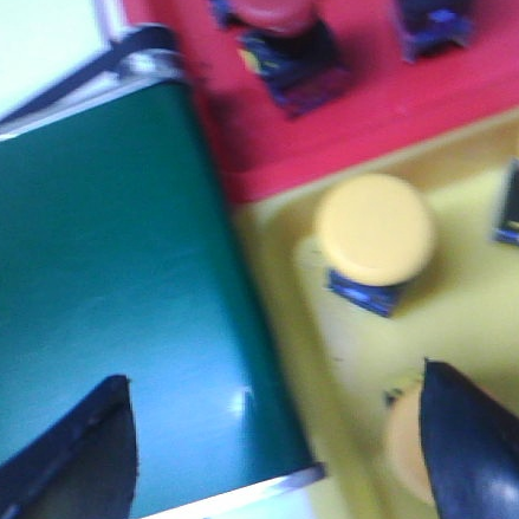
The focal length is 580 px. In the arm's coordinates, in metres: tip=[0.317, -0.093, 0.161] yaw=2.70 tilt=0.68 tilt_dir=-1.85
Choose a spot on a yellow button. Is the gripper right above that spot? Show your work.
Yellow button: at (375, 227)
Going straight down, the gripper lands at: (326, 427)
Gap right in the picture ≈ 0.023 m
Gap up in the picture ≈ 0.062 m
Picture right, in the arm's axes = (cos(yaw), sin(yaw)) = (cos(2.70), sin(2.70)) = (-0.904, 0.427)
Picture up, in the arm's axes = (-sin(yaw), cos(yaw)) = (-0.427, -0.904)
Move = gap right × picture right + gap up × picture up = 0.023 × (-0.904, 0.427) + 0.062 × (-0.427, -0.904) = (-0.047, -0.046) m
Goal = tip + move = (0.317, -0.093) + (-0.047, -0.046) = (0.270, -0.139) m
Length of the move = √((-0.047)² + (-0.046)²) = 0.066 m
Lined up (within 0.02 m)? 0.066 ≥ 0.02, so no
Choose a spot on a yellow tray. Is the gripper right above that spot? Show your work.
Yellow tray: at (482, 312)
Going straight down, the gripper lands at: (326, 427)
Gap right in the picture ≈ 0.069 m
Gap up in the picture ≈ 0.047 m
Picture right, in the arm's axes = (cos(yaw), sin(yaw)) = (cos(2.70), sin(2.70)) = (-0.904, 0.427)
Picture up, in the arm's axes = (-sin(yaw), cos(yaw)) = (-0.427, -0.904)
Move = gap right × picture right + gap up × picture up = 0.069 × (-0.904, 0.427) + 0.047 × (-0.427, -0.904) = (-0.082, -0.013) m
Goal = tip + move = (0.317, -0.093) + (-0.082, -0.013) = (0.235, -0.106) m
Length of the move = √((-0.082)² + (-0.013)²) = 0.083 m
Lined up (within 0.02 m)? 0.083 ≥ 0.02, so no
